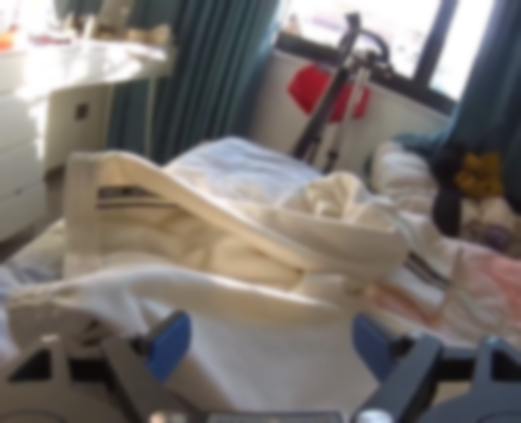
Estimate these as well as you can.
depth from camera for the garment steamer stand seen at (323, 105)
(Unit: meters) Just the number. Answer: 1.02
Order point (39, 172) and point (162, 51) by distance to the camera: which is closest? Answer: point (39, 172)
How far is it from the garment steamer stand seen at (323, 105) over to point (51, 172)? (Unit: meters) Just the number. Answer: 1.47
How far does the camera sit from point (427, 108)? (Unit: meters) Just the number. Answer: 1.58
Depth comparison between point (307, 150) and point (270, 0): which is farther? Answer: point (270, 0)
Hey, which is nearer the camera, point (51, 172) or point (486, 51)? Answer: point (486, 51)
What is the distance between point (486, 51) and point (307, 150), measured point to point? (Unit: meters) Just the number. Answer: 1.03
